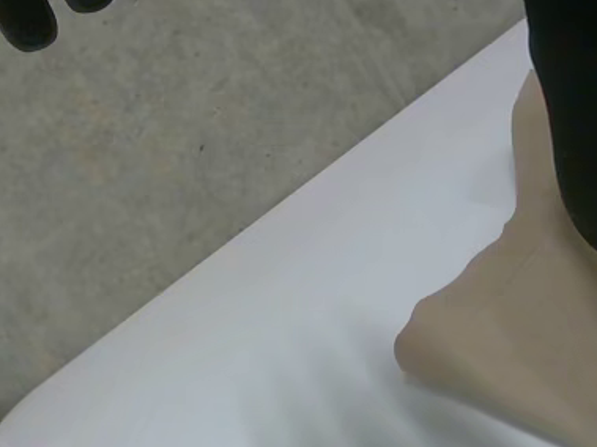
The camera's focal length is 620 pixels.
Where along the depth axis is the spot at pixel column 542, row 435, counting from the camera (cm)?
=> The camera is 24.8 cm from the spot at pixel column 542, row 435.
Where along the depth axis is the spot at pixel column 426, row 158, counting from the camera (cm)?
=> The camera is 53.6 cm from the spot at pixel column 426, row 158.
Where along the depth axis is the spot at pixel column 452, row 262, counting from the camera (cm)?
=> The camera is 38.2 cm from the spot at pixel column 452, row 262.
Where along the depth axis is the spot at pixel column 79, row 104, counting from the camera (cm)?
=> The camera is 60.9 cm from the spot at pixel column 79, row 104.
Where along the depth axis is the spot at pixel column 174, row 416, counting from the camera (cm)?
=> The camera is 42.7 cm from the spot at pixel column 174, row 416.
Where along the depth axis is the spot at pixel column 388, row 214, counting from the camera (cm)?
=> The camera is 48.8 cm from the spot at pixel column 388, row 214.
